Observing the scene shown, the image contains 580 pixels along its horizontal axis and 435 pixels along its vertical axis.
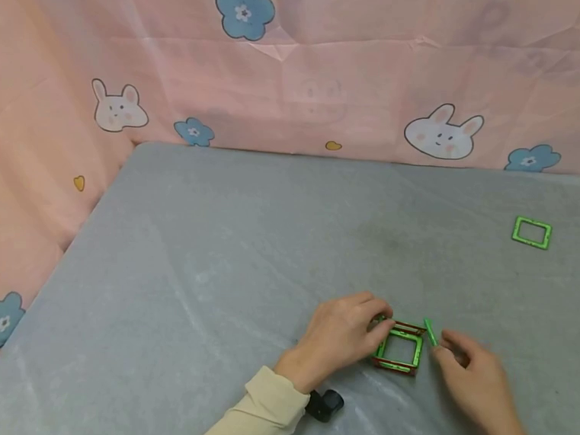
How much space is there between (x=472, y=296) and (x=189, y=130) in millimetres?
603

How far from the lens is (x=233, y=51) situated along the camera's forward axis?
584 mm

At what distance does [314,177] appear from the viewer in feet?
2.259

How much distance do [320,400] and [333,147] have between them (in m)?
0.460

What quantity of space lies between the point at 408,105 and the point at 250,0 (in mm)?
289

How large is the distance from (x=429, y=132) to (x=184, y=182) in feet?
1.498

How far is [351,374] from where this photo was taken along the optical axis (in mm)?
475

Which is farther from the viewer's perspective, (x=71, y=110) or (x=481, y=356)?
(x=71, y=110)

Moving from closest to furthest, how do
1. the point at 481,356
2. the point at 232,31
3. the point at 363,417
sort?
1. the point at 481,356
2. the point at 363,417
3. the point at 232,31

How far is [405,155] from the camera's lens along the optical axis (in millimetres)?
665

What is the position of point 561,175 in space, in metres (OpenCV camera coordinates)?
(0.492, -0.085, 0.634)

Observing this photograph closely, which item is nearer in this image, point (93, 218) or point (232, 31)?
point (232, 31)

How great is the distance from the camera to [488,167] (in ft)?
2.135

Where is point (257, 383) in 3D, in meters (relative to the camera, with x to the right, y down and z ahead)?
(-0.034, 0.199, 0.402)

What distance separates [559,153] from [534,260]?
21.8cm

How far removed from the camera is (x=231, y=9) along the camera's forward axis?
537mm

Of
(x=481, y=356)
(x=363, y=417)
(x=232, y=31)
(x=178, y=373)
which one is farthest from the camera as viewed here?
(x=232, y=31)

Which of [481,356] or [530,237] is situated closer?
[481,356]

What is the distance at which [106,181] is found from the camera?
73.2 cm

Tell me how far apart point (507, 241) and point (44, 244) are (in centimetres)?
73.3

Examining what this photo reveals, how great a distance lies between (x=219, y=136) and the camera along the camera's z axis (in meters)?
0.729

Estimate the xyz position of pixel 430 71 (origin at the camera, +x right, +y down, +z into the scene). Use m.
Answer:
(0.210, -0.242, 0.536)

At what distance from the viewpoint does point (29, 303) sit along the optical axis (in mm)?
591
